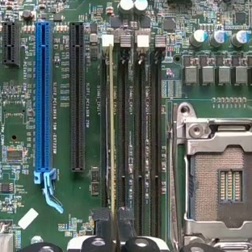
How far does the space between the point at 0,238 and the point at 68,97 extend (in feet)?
0.317

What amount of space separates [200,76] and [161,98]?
0.090 ft

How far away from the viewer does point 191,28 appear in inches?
8.06

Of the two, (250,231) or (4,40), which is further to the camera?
(250,231)

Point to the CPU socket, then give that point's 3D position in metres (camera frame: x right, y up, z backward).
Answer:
[230, 184], at (0.065, -0.036, -0.208)

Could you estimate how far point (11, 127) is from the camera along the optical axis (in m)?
0.195

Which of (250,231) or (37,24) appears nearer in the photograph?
(37,24)

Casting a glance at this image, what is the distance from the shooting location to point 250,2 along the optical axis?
8.21 inches

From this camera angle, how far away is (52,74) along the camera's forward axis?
196mm

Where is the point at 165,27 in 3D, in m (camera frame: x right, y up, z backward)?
(0.025, 0.063, -0.203)

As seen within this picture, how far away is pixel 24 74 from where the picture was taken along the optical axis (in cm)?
19.5

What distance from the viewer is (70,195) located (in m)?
0.200

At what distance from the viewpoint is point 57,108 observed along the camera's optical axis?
19.7cm

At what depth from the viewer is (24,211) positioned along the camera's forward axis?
19.7cm

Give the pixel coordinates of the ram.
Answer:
(111, 132)

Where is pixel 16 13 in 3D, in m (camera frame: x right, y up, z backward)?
(-0.069, 0.072, -0.193)

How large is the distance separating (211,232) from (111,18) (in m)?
0.148

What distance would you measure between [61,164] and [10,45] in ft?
0.262
